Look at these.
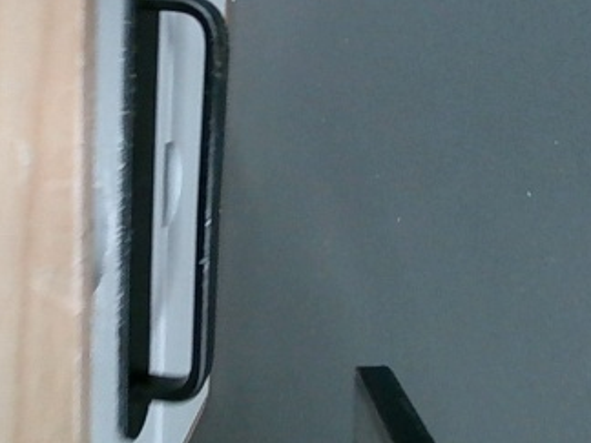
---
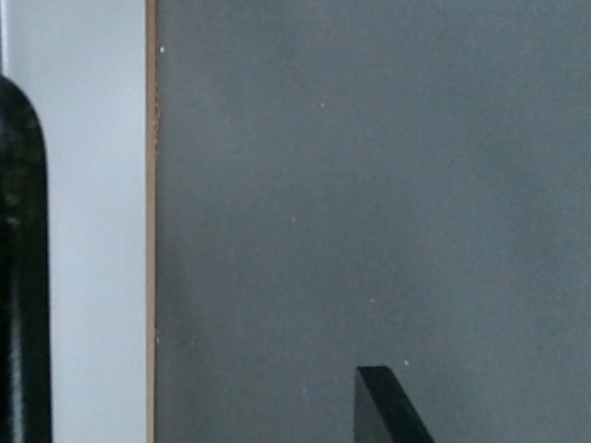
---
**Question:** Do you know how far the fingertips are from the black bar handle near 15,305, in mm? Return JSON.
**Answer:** {"result_mm": 45}

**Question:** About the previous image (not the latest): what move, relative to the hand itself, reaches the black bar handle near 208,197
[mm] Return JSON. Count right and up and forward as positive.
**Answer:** {"right_mm": 15, "up_mm": 33, "forward_mm": 112}

